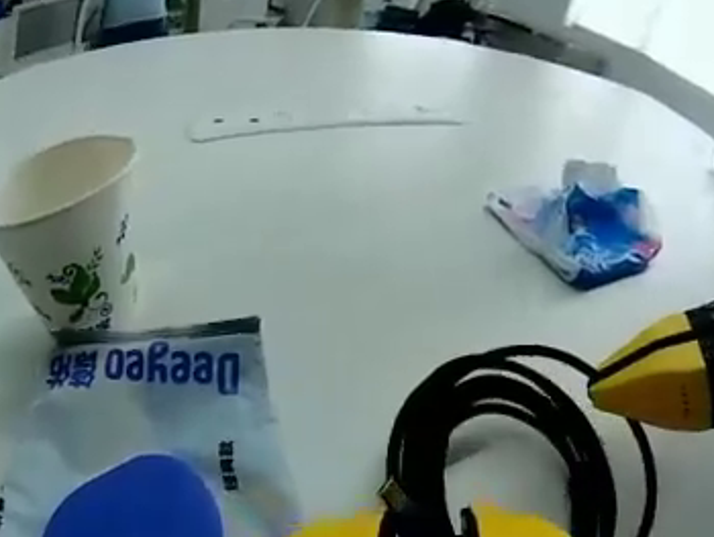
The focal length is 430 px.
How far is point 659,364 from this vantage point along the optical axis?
0.116 meters

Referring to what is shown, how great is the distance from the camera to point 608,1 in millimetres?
1964

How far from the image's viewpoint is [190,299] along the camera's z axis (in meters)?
0.211

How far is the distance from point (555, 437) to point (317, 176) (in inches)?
9.57

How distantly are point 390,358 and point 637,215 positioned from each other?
0.894 feet

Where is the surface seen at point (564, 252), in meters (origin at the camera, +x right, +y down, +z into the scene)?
(0.136, -0.014, 0.264)

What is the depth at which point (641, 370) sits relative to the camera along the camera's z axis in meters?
0.121

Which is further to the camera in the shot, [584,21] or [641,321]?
[584,21]

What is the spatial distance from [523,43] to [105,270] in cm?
272.3

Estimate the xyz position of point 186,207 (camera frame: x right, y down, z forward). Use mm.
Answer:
(-114, -43, 273)

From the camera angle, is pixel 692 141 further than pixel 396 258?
Yes

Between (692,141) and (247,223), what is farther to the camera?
(692,141)

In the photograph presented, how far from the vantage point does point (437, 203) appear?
317 millimetres

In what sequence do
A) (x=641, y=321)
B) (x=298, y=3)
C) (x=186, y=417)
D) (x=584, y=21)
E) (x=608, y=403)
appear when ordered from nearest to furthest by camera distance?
(x=608, y=403) → (x=186, y=417) → (x=641, y=321) → (x=298, y=3) → (x=584, y=21)

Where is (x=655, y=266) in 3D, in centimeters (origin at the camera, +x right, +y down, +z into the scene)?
(25.6, -1.0, 31.0)

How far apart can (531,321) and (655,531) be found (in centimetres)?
13.6

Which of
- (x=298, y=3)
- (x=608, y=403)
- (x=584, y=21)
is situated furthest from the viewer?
(x=584, y=21)

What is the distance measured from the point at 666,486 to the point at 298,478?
0.177m

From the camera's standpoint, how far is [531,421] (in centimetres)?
16.4

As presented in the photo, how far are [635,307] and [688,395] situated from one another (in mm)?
180

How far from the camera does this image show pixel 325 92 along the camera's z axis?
0.486m

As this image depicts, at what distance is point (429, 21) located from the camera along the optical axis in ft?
7.458

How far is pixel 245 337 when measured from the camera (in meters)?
0.169
